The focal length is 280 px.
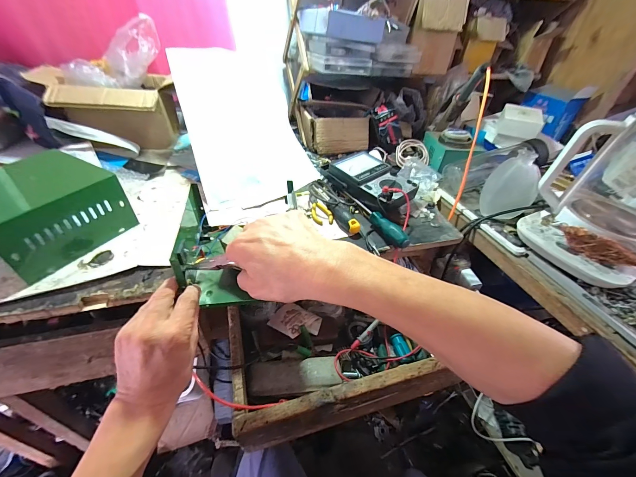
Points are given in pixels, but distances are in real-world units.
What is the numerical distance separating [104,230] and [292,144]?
0.415 m

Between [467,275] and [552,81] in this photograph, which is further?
[552,81]

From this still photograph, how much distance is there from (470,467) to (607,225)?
0.682 m

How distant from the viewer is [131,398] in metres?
0.285

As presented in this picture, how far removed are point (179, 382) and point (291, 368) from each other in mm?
199

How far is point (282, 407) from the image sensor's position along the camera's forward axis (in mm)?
377

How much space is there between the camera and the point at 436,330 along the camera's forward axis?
0.219 metres

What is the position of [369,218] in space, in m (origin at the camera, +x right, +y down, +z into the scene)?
(0.100, -0.039, 0.550)

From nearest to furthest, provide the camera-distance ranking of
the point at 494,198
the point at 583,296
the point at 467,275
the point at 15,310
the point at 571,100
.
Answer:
the point at 15,310
the point at 583,296
the point at 494,198
the point at 467,275
the point at 571,100

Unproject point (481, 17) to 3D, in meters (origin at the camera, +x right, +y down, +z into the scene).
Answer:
(0.414, -0.560, 0.715)

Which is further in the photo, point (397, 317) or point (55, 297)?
point (55, 297)

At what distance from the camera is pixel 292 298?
10.01 inches

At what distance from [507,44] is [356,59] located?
498 millimetres

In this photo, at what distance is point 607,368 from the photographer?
0.197 meters

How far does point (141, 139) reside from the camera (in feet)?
2.251

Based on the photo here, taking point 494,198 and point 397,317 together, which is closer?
point 397,317

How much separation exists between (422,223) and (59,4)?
2.854ft

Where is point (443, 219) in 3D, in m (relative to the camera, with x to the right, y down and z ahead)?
(0.258, -0.040, 0.578)

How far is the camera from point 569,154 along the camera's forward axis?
0.452 meters

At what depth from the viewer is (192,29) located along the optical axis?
74.0 centimetres

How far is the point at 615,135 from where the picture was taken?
1.415ft

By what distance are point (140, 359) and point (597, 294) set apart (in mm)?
601

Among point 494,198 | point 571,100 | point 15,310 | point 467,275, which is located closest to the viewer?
point 15,310
